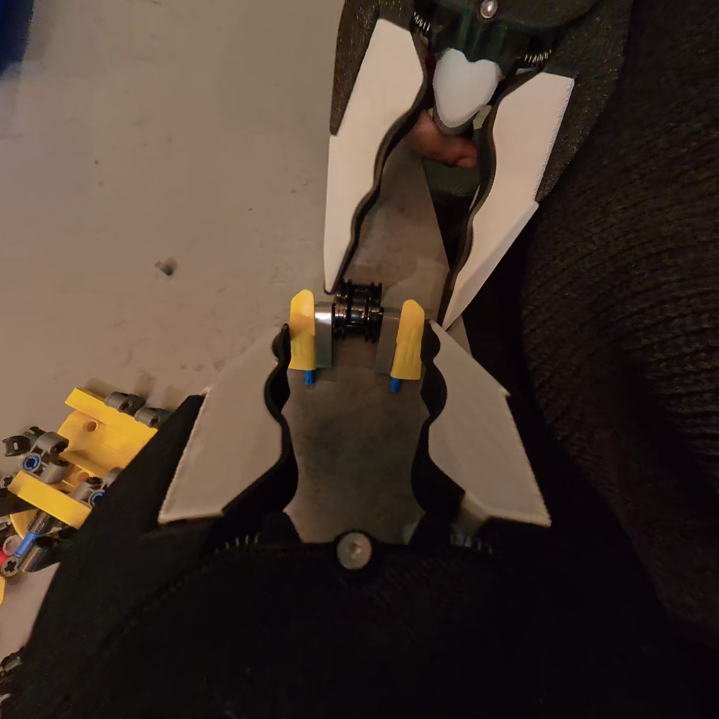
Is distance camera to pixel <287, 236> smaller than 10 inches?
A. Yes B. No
A.
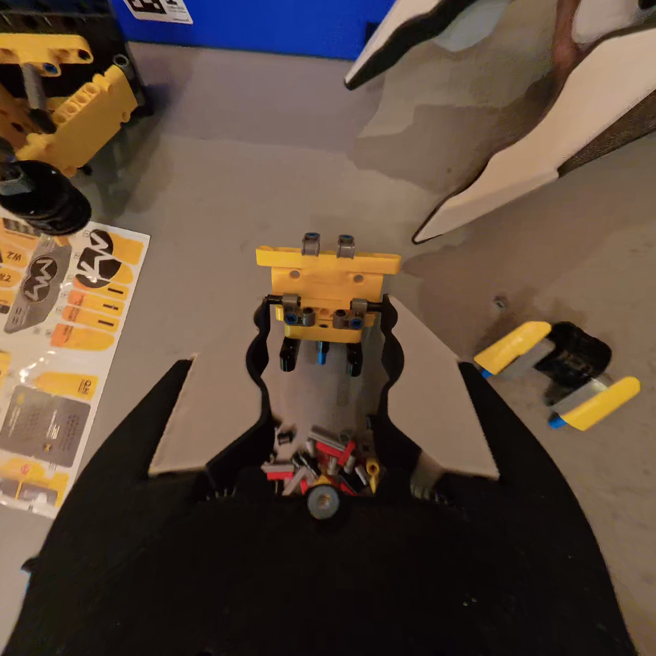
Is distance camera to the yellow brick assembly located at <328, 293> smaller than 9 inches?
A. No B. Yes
B.
